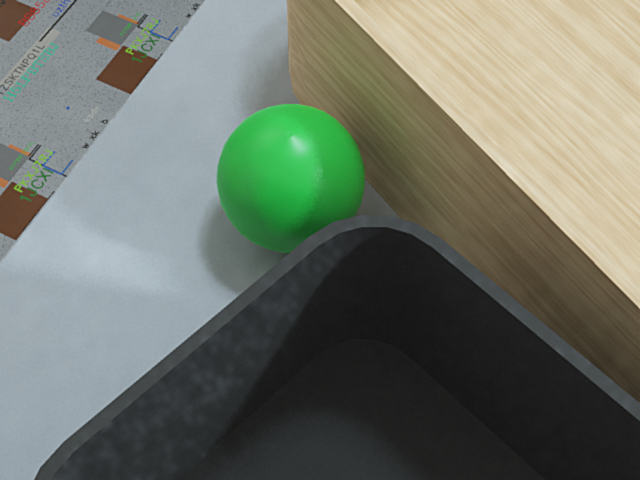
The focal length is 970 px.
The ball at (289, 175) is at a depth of 34 centimeters.
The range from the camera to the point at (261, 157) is 34 centimeters.
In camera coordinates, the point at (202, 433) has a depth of 32 centimeters.
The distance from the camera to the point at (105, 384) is 36 centimeters.
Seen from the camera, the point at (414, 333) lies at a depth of 34 centimeters.
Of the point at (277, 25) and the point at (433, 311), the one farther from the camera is the point at (277, 25).
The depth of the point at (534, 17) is 45 centimeters.
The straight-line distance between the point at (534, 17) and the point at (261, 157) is 17 centimeters.
